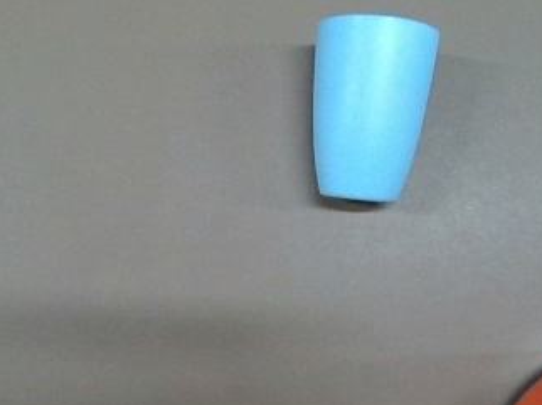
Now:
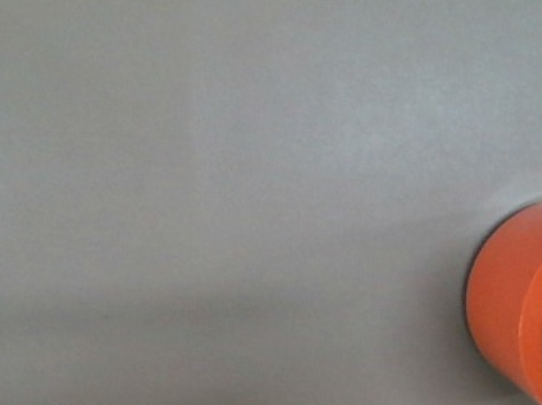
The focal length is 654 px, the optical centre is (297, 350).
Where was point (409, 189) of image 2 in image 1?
[430, 316]
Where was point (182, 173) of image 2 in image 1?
[142, 269]
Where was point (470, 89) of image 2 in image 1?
[518, 201]
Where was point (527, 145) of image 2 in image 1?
out of view
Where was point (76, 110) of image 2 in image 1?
[17, 176]
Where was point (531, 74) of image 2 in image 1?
out of view
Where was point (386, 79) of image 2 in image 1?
[412, 178]
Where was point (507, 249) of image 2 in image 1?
out of view
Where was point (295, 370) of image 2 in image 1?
out of view
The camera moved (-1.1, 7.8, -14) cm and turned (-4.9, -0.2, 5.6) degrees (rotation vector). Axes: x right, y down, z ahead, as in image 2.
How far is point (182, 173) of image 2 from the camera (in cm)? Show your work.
Match in image 1: (142, 269)
Lens distortion: small
Corrected for the turn = (142, 269) rotated by (4.9, 0.2, -5.6) degrees = (132, 227)
Disparity in y = 227 - 173 = 54 px
Pixels from centre = 227 - 350 = -123 px
Depth = (focal length · move down - pixels from centre · move ahead) / disparity = (654 · 7.8 - (-123) · (-14)) / 54 = (5101.2 - 1722) / 54 = 3379.2 / 54 = 62.6 cm
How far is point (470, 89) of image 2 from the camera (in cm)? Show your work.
Match in image 1: (518, 201)
Lens distortion: small
Corrected for the turn = (518, 201) rotated by (4.9, 0.2, -5.6) degrees = (507, 119)
Disparity in x = 507 - 470 = 37 px
Pixels from centre = 507 - 297 = 210 px
Depth = (focal length · move right - pixels from centre · move ahead) / disparity = (654 · (-1.1) - 210 · (-14)) / 37 = (-719.4 - (-2940)) / 37 = 2220.6 / 37 = 60.0 cm
